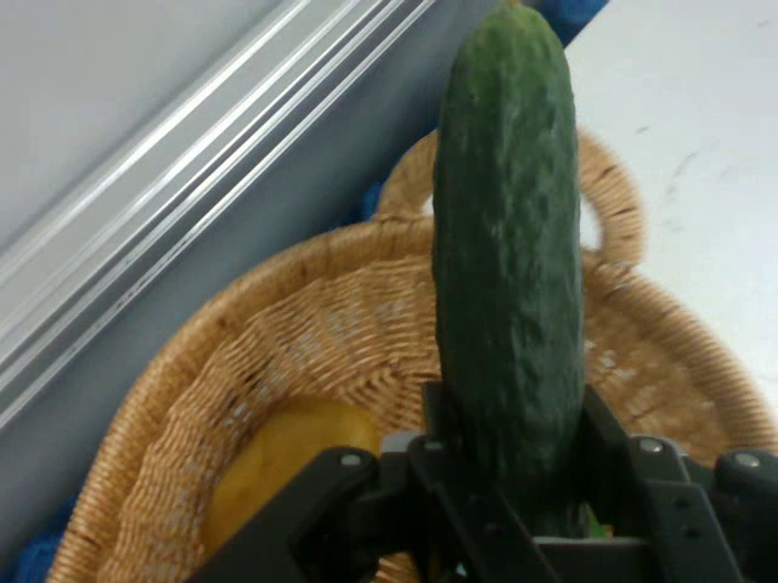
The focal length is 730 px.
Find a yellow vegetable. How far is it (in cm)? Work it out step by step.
Pixel: (306, 425)
Edges: (211, 500), (361, 409)
Span in the image = sqrt((361 - 211)^2 + (500 - 409)^2) = 175 px
Physical span: about 7.7 cm
Distance = focal length * physical span / span in the image = 730 * 7.7 / 175 = 32.1 cm
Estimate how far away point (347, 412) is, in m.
0.340
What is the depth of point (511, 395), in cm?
14.8
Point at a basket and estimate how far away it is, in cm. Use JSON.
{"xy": [331, 318], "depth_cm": 34.6}
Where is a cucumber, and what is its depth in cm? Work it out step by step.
Pixel: (506, 255)
Edges: (433, 272), (579, 267)
Span in the image = sqrt((579 - 433)^2 + (272 - 267)^2) = 146 px
Physical span: about 3.0 cm
Distance = focal length * physical span / span in the image = 730 * 3.0 / 146 = 15.0 cm
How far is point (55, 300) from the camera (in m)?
0.464
